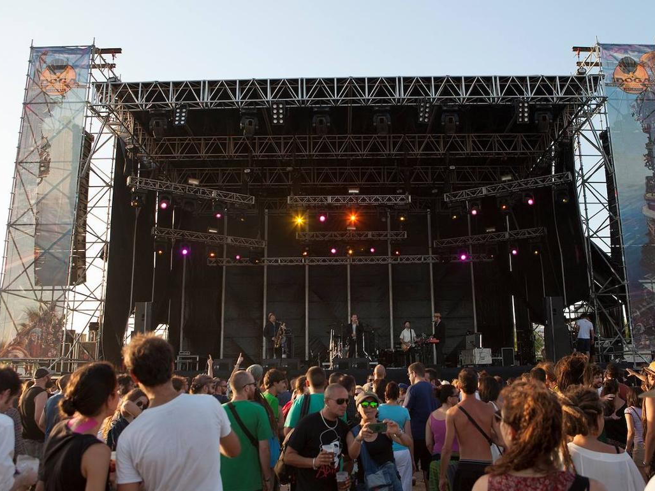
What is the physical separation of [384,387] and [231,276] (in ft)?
50.0

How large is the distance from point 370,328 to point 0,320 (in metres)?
10.4

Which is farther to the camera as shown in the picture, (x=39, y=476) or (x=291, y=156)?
(x=291, y=156)

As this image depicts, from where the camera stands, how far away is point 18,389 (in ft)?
10.7

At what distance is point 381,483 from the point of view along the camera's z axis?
4.21 m

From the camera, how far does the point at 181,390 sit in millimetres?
3983

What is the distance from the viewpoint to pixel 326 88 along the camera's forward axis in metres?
15.0

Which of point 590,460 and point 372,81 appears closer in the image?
point 590,460

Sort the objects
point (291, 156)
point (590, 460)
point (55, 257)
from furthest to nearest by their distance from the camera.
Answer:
point (291, 156) → point (55, 257) → point (590, 460)

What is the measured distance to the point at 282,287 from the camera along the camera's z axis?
21110 mm

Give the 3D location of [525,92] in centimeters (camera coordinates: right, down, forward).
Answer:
(464, -359, 1486)

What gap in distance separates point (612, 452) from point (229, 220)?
19.4m

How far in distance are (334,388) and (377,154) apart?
13.9 m

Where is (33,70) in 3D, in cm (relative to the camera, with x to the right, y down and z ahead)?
(-718, -428, 1595)

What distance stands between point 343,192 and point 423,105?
657cm

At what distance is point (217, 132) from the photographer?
690 inches

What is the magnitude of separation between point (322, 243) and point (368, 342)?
3.49 meters

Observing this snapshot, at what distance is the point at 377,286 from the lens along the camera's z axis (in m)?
21.0

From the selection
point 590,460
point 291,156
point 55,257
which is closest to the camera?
point 590,460

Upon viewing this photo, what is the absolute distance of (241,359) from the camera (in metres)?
11.6

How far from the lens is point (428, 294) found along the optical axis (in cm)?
2084

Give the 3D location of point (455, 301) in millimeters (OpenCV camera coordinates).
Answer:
(4157, 1809, 20666)

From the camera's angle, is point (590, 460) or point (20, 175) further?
point (20, 175)
